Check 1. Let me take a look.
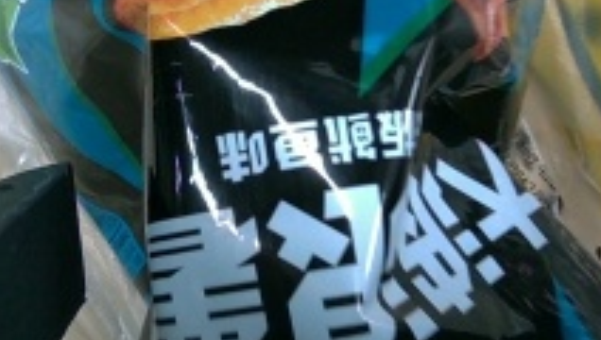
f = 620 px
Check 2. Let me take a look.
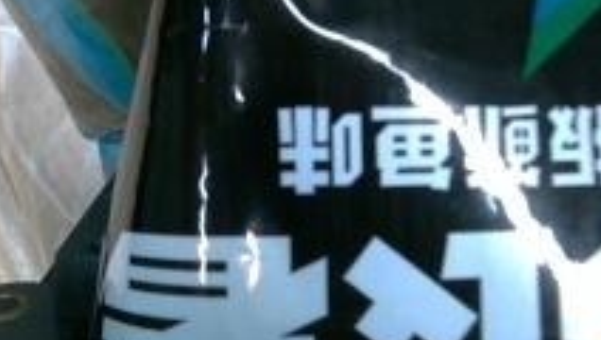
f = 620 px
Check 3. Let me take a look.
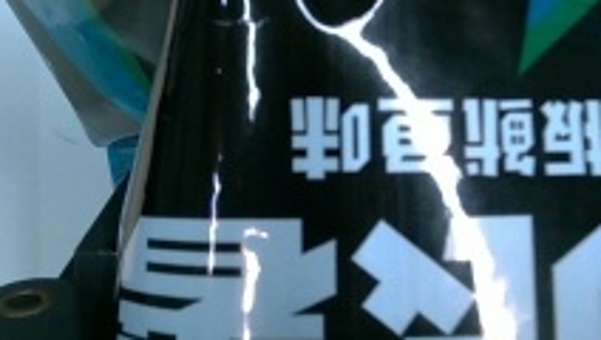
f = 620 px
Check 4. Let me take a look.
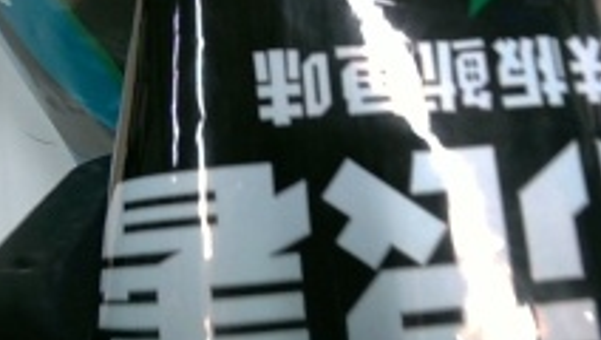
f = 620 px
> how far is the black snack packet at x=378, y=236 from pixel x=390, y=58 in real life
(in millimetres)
17
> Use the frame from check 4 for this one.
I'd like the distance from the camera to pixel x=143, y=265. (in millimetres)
61
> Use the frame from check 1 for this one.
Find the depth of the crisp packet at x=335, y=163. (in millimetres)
79
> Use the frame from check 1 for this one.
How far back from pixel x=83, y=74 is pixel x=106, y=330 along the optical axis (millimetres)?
60
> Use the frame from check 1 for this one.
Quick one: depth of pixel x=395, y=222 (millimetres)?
80
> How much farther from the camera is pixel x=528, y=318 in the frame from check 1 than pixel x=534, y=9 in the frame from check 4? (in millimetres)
29
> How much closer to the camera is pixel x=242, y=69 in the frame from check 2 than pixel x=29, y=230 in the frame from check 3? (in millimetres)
123
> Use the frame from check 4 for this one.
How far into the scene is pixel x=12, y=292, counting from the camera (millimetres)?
68
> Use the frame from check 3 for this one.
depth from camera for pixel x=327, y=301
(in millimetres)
62
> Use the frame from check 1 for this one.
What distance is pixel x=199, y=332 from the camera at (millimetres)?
79
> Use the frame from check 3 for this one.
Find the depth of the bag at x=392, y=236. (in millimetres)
63
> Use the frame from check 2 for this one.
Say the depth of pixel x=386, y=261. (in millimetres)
63
